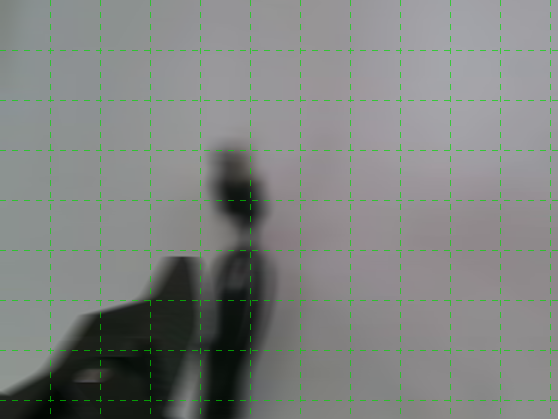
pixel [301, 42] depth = 24.7 cm
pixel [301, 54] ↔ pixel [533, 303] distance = 13.8 cm
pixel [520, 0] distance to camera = 24.4 cm
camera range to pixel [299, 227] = 23.4 cm
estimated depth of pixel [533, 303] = 22.2 cm
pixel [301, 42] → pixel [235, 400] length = 14.6 cm
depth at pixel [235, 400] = 22.4 cm
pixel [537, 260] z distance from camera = 22.4 cm
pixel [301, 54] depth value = 24.6 cm
